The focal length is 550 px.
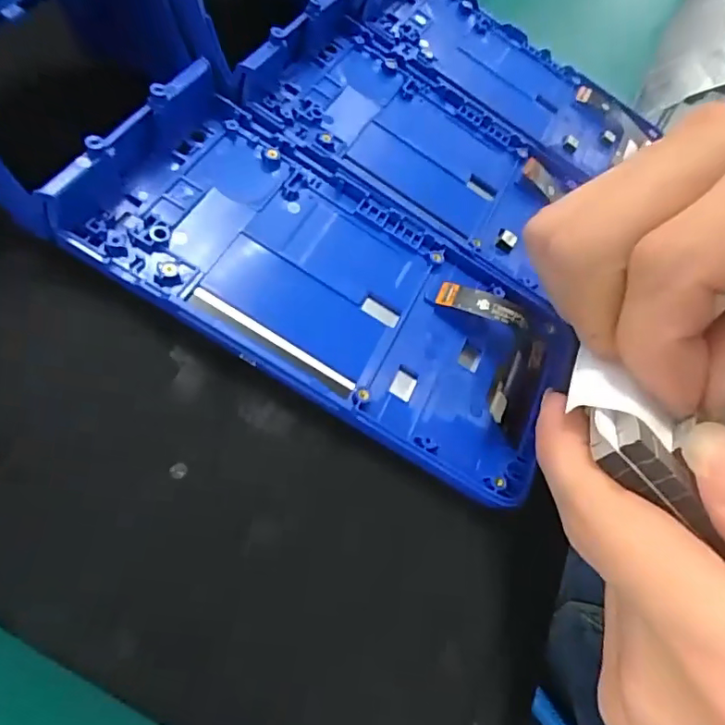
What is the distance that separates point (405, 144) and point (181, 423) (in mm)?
145

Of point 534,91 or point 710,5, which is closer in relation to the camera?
point 534,91

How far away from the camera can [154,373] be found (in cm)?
16.1

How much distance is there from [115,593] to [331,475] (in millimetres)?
64

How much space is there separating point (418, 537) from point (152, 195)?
0.135 m

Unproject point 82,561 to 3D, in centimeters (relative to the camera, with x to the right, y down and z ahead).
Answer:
(-6.7, 4.8, 13.3)

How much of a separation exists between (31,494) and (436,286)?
0.455 ft

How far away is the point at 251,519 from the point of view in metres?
0.153

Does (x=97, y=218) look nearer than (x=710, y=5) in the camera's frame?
Yes

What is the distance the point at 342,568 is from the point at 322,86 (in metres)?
0.182

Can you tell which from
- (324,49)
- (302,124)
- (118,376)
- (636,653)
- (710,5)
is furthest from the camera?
(710,5)

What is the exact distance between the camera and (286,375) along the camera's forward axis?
17.0 centimetres

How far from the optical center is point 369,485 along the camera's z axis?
169mm

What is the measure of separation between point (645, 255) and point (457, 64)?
18.5 centimetres

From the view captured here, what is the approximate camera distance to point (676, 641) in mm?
109

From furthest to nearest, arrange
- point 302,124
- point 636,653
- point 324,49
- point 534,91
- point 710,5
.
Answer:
point 710,5 → point 534,91 → point 324,49 → point 302,124 → point 636,653

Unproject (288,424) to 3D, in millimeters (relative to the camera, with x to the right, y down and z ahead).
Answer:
(-22, 19, 167)

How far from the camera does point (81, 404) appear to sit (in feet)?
0.493

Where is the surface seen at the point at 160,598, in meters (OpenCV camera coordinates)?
(-0.049, 0.058, 0.135)

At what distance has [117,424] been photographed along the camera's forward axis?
0.152 m

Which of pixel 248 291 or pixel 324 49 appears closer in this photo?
pixel 248 291

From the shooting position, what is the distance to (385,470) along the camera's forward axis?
0.562ft

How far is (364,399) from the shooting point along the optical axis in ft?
0.558
